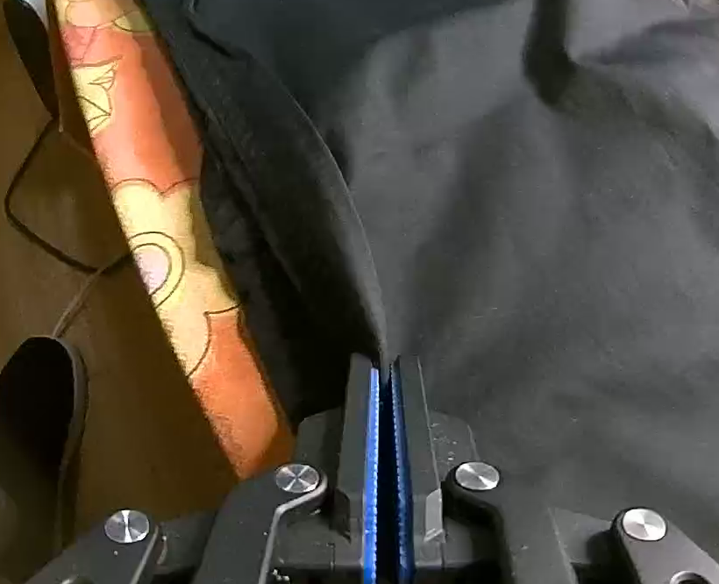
Query: Looking at this photo, what's the depth of the point at (693,513), in mm?
Result: 110
Query: Looking at this photo, what's the depth of the point at (576,571), in mm?
Result: 65
Query: Looking at this photo, what's the depth of the point at (450,388), in mm?
Result: 129
Query: Looking at this photo, what's the depth of the point at (537,269), in mm?
Result: 142
Query: Looking at this photo, what's the depth of the point at (508,205), in mm?
Result: 150
Query: Looking at this photo, what's the depth of the point at (292,175), in mm?
Result: 144
Query: Say the depth of the point at (188,75). Use mm.
Result: 173
